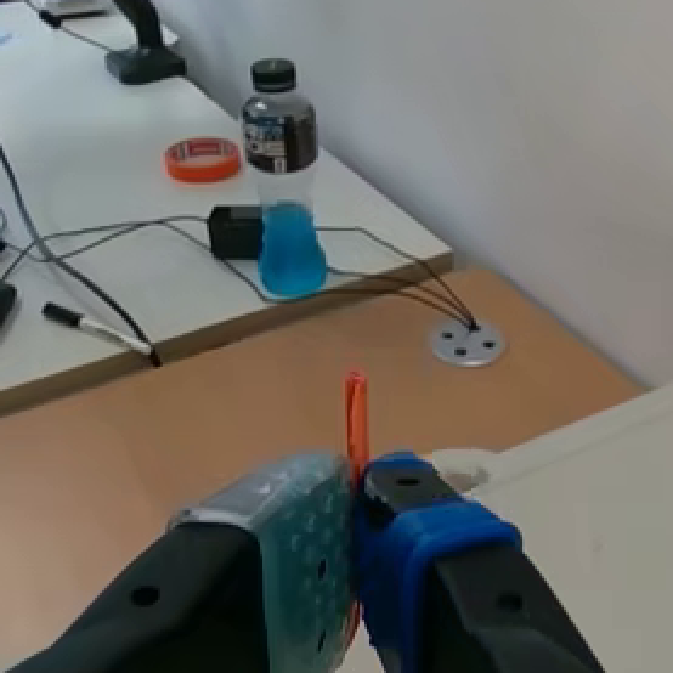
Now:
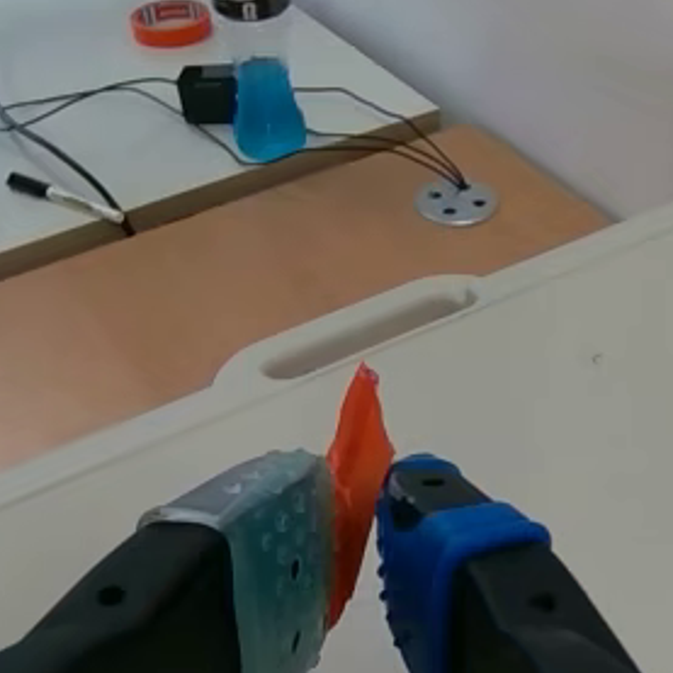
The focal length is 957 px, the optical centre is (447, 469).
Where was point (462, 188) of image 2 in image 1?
[473, 329]
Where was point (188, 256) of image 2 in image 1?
[212, 389]
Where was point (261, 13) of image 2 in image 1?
[290, 166]
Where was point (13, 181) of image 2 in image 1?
[48, 310]
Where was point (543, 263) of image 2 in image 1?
[551, 444]
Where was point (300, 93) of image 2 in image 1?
[322, 232]
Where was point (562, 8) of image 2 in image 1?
[571, 172]
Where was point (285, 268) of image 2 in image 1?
[304, 404]
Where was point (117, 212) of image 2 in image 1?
[146, 344]
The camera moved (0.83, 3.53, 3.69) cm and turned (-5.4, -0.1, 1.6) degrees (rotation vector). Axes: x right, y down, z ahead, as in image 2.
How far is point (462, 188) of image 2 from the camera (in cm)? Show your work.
Same point in image 1: (473, 329)
Lens distortion: small
Without the rotation = (473, 329) rotated by (5.4, 0.1, -1.6) degrees = (470, 235)
Disparity in y = 235 - 188 = 47 px
Pixels from centre = 235 - 469 = -234 px
Depth = (focal length · move down - pixels from centre · move ahead) / disparity = (957 · 3.53 - (-234) · 3.69) / 47 = (3378.21 - (-863.46)) / 47 = 4241.67 / 47 = 90.2 cm
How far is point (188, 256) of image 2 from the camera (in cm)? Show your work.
Same point in image 1: (212, 389)
Lens distortion: small
Without the rotation = (212, 389) rotated by (5.4, 0.1, -1.6) degrees = (207, 304)
Disparity in y = 304 - 256 = 48 px
Pixels from centre = 304 - 469 = -165 px
Depth = (focal length · move down - pixels from centre · move ahead) / disparity = (957 · 3.53 - (-165) · 3.69) / 48 = (3378.21 - (-608.85)) / 48 = 3987.06 / 48 = 83.1 cm
